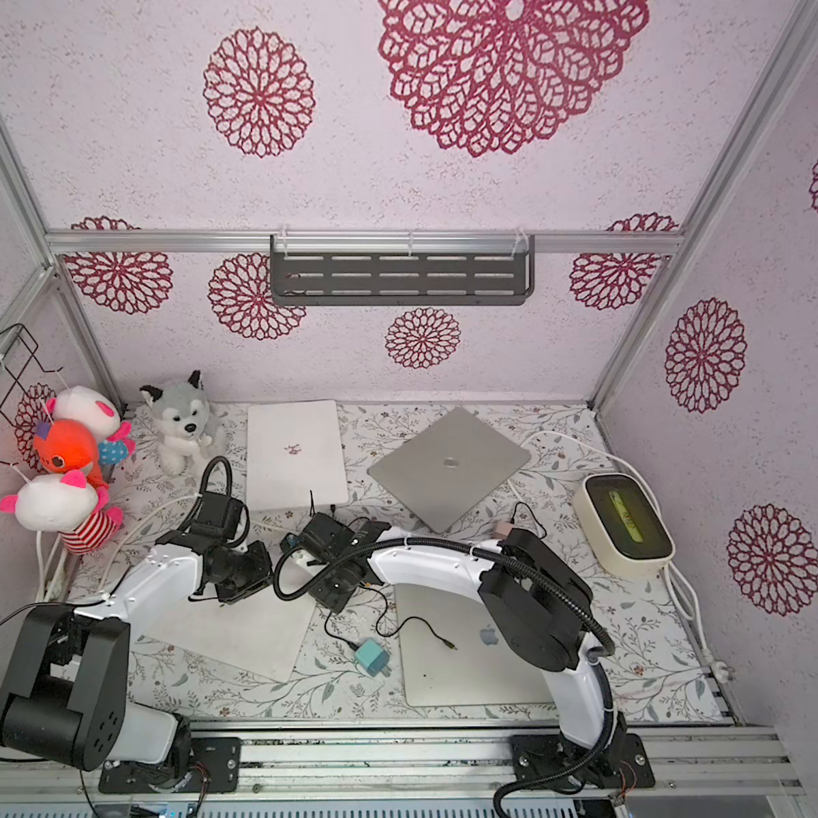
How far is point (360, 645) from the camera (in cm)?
85.5
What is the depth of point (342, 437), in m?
1.17
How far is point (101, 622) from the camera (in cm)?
46.7
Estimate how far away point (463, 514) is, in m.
1.03
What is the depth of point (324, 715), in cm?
80.2
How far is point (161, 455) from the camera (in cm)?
108.1
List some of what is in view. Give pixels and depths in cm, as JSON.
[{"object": "white pink plush striped", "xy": [70, 504], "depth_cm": 82.1}, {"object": "white pink plush top", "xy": [86, 405], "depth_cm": 95.2}]
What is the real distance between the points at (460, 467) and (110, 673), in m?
0.83
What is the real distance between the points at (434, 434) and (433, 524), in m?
0.26
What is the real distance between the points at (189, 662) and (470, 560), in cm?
54.4
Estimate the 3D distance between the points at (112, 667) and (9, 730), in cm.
9.8
